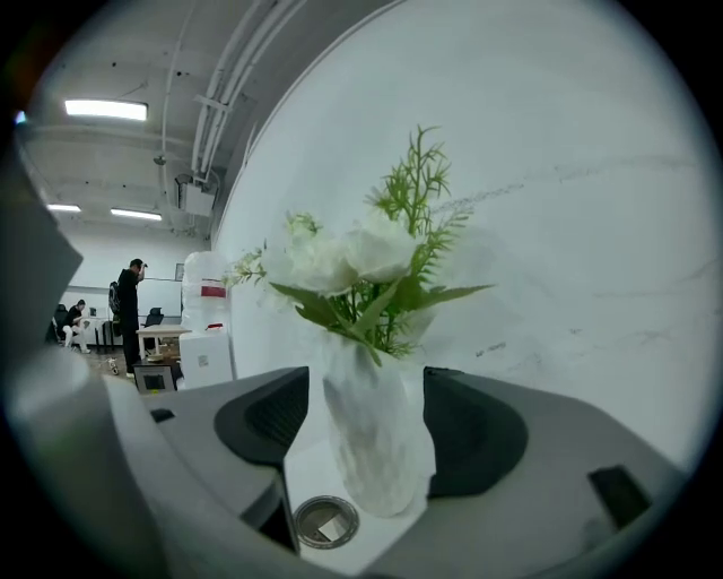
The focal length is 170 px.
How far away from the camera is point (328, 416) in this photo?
10.45 inches

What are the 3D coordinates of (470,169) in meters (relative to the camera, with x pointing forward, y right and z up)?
(0.134, 0.109, 0.118)

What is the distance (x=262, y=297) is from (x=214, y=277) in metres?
0.767

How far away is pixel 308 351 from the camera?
301 millimetres

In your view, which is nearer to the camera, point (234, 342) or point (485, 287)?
point (485, 287)

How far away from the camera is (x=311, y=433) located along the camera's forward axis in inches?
11.95

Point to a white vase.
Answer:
(380, 435)

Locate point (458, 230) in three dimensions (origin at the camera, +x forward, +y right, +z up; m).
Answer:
(0.145, 0.091, 0.054)

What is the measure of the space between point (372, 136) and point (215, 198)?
12.852 feet

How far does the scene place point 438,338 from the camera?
6.04 inches

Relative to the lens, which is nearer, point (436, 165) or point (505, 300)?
point (505, 300)

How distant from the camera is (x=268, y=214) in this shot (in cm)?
49.2

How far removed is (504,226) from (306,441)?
533 millimetres

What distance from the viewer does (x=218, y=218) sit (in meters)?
3.110

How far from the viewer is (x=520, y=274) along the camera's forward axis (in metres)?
0.110

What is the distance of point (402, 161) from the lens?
18.5 cm

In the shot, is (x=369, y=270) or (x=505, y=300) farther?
(x=505, y=300)

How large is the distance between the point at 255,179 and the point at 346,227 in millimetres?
875
